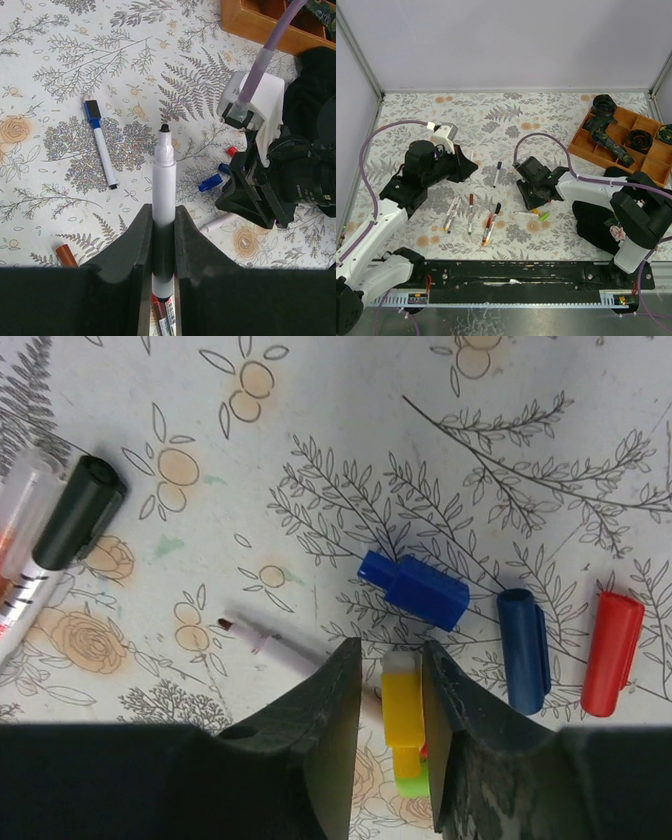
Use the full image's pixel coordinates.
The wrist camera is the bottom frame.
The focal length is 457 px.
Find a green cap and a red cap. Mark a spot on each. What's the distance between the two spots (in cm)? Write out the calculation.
Green cap: at (412, 789), depth: about 16.9 cm
Red cap: at (611, 652), depth: about 13.7 cm
Difference in the image plane: about 8.1 cm
Depth difference = 16.9 - 13.7 = 3.2 cm
Total distance = sqrt(difference in the image plane^2 + depth difference^2) = sqrt(8.1^2 + 3.2^2) = 8.7 cm
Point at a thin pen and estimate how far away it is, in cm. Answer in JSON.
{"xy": [260, 639], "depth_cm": 16.0}
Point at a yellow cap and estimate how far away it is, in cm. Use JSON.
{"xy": [404, 708], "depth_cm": 14.3}
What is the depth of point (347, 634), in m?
0.155
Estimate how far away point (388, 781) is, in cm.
18.3
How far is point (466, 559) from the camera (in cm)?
13.9
